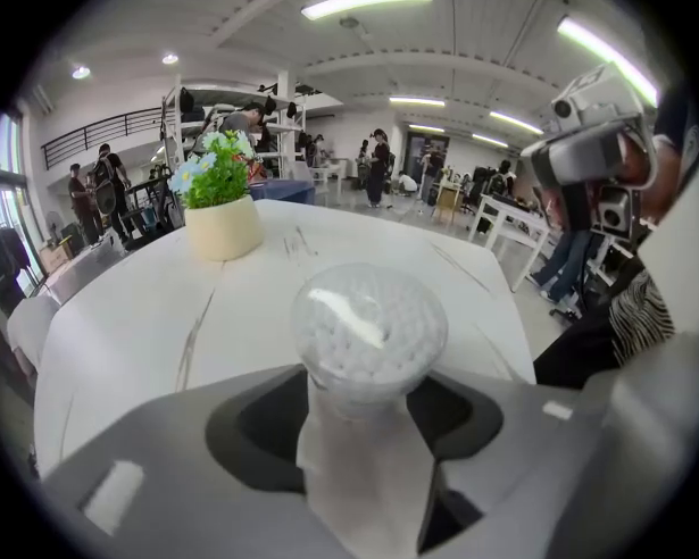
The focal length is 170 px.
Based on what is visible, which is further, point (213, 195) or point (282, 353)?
point (213, 195)

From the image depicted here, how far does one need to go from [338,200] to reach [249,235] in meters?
3.591

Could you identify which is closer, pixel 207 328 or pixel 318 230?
pixel 207 328

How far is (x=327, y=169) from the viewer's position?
2.786m

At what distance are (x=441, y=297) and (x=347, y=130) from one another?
5.997 metres

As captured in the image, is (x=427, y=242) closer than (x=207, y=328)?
No

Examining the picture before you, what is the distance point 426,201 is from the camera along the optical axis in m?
4.364

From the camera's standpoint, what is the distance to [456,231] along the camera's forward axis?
9.073ft

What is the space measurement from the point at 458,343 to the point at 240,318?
0.662 feet

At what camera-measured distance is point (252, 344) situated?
0.124m

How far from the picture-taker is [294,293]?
176mm

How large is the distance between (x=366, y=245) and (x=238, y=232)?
19.5 centimetres

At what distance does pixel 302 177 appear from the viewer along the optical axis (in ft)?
8.277

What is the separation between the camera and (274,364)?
11.3 cm

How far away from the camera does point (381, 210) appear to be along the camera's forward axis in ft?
10.787

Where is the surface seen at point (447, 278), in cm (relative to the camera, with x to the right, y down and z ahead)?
(13.0, -0.1, 21.0)

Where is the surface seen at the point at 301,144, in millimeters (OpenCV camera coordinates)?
(-871, -2458, 2593)

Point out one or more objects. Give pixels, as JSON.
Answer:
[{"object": "cotton swab container", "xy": [367, 335]}]
